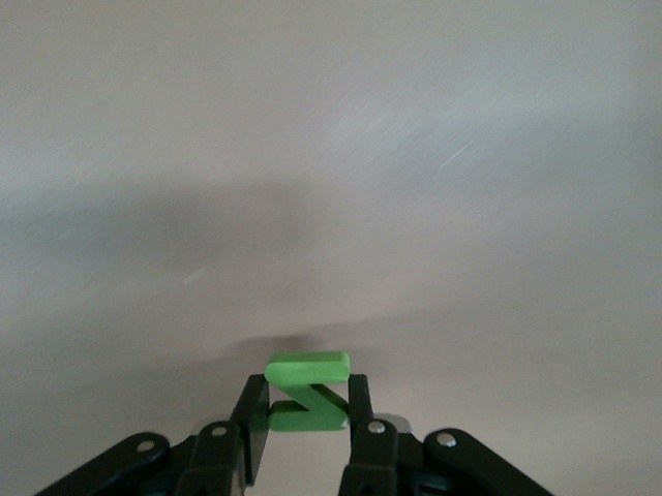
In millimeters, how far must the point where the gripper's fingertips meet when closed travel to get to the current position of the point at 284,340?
30

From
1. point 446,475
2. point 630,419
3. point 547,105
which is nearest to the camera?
point 446,475

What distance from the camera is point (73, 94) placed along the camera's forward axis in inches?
6.22

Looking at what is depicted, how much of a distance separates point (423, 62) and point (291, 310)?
124mm

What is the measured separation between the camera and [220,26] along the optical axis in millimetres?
161

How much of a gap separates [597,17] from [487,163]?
0.267 ft

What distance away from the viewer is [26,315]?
0.17 meters

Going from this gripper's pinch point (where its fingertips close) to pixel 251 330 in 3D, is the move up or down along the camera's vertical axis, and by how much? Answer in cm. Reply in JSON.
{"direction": "up", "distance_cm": 2.3}

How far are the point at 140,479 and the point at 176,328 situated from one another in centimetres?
8.4

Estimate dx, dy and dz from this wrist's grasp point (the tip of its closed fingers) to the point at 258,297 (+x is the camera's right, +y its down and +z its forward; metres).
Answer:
(-0.023, -0.038, 0.017)

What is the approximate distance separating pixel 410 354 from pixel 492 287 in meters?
0.05

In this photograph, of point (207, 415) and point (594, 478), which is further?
point (594, 478)

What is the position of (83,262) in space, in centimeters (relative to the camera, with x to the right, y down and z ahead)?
(-10.6, 0.6, 16.9)

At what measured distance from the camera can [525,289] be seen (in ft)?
0.64

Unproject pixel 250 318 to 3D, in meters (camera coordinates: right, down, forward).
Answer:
(-0.037, 0.031, 0.182)

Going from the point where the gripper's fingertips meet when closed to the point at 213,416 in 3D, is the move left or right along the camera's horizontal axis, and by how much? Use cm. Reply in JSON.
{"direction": "left", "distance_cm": 4.5}

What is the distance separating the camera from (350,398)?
5.35 inches

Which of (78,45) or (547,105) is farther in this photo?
(547,105)

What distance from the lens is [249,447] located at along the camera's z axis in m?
0.12

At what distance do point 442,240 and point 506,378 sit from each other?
81 millimetres

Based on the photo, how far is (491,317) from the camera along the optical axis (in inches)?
7.73

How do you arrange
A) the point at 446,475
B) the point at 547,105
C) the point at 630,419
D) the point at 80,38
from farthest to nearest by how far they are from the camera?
the point at 630,419, the point at 547,105, the point at 80,38, the point at 446,475

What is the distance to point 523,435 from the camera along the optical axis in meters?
0.21

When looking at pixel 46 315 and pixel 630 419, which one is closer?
pixel 46 315

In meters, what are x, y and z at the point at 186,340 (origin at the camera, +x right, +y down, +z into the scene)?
(-0.066, 0.041, 0.180)

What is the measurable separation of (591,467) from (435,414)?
0.321ft

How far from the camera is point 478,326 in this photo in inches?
7.72
